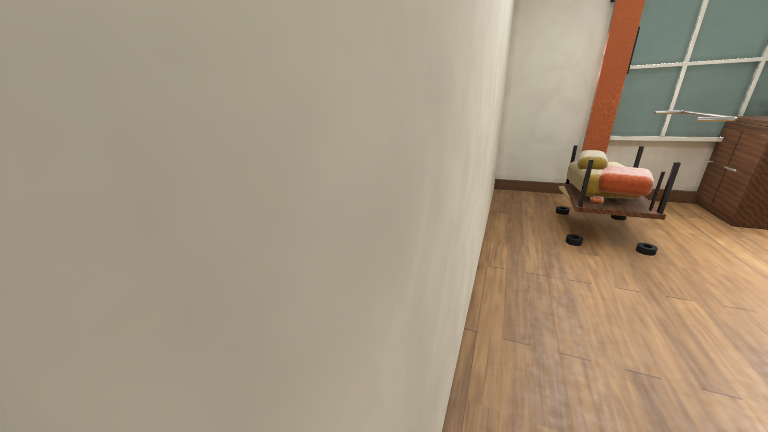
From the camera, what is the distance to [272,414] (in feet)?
0.55

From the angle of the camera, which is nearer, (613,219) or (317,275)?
(317,275)

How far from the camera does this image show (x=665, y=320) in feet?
5.17

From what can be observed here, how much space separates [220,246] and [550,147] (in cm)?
398.4

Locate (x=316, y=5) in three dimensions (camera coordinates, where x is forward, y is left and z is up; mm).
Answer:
(163, 39, 120)

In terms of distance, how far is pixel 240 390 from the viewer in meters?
0.14

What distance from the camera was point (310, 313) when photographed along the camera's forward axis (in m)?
0.19

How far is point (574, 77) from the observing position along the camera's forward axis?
3.10 metres

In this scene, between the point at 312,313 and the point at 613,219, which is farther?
the point at 613,219

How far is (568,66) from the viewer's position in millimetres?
3084

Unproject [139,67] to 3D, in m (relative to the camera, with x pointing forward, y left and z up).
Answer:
(0.090, 0.077, 0.047)

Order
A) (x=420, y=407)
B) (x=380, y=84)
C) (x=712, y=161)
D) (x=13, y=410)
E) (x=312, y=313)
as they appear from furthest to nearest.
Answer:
(x=712, y=161) → (x=420, y=407) → (x=380, y=84) → (x=312, y=313) → (x=13, y=410)

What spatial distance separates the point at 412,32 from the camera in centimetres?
31.1

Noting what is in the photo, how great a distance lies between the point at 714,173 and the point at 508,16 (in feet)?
8.69

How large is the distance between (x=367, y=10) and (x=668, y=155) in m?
4.17

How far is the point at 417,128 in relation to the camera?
368mm

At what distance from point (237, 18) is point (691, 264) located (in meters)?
3.01

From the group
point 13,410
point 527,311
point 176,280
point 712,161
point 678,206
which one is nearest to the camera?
point 13,410

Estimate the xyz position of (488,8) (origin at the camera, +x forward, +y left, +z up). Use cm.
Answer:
(93.1, -34.0, 67.5)

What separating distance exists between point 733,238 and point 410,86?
352.5 cm

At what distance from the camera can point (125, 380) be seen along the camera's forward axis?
97 mm

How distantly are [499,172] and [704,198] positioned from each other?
1.99 m

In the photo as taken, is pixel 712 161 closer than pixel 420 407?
No
